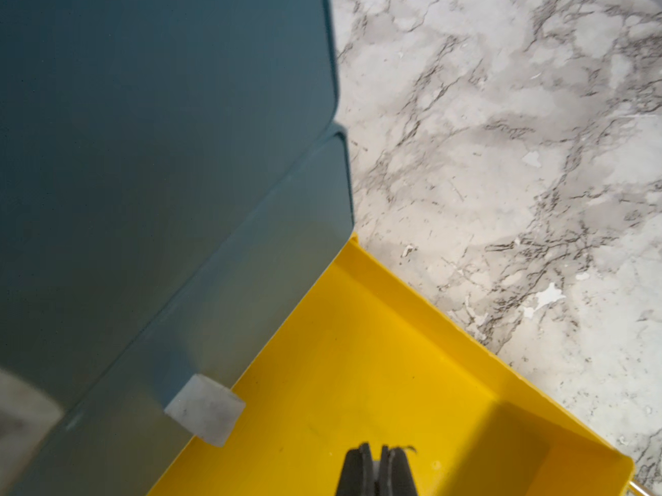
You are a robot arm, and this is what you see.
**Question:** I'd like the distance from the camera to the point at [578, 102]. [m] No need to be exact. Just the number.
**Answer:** 0.28

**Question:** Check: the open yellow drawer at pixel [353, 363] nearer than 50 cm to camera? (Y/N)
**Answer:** Y

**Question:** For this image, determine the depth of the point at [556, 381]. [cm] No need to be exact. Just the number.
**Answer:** 21

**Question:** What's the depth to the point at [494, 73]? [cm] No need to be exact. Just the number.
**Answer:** 30

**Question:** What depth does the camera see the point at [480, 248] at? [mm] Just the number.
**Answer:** 245

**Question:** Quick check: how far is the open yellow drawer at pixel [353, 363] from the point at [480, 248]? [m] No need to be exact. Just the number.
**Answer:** 0.12

